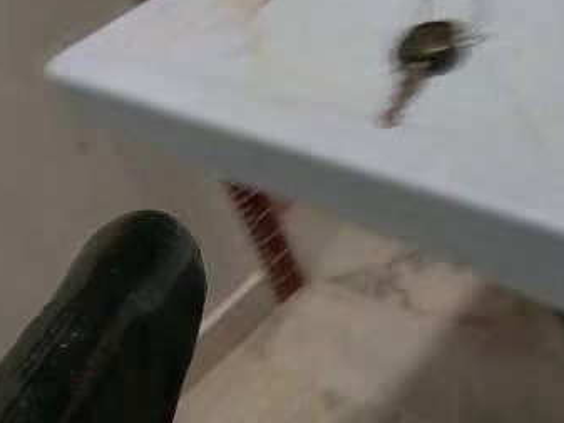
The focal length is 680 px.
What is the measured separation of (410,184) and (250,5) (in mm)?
254

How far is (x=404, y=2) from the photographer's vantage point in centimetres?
41.4

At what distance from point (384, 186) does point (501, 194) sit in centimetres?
5.4

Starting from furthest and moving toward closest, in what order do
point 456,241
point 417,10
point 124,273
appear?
point 417,10 > point 456,241 > point 124,273

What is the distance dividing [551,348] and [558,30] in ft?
2.65

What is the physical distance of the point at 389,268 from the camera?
127.1 centimetres

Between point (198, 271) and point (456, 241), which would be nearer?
point (198, 271)

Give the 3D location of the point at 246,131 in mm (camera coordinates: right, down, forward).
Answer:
(-17, -40, 351)

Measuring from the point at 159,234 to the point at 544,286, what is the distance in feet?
0.65

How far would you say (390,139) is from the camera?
306 mm

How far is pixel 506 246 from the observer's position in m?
0.26

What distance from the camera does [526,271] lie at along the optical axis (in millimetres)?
256

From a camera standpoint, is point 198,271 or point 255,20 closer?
point 198,271

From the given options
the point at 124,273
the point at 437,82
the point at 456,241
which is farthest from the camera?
the point at 437,82

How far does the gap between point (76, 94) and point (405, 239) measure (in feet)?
0.92

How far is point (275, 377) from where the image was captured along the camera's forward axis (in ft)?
3.81

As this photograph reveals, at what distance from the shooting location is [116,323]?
74 mm

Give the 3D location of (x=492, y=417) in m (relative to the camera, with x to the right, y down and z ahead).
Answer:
(0.308, 0.303, 0.970)

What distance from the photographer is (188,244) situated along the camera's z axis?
3.90 inches

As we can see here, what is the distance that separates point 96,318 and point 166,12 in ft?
1.56

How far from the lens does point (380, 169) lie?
292 millimetres

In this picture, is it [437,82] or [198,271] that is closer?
[198,271]

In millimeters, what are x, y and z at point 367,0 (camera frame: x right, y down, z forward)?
(53, -132, 431)
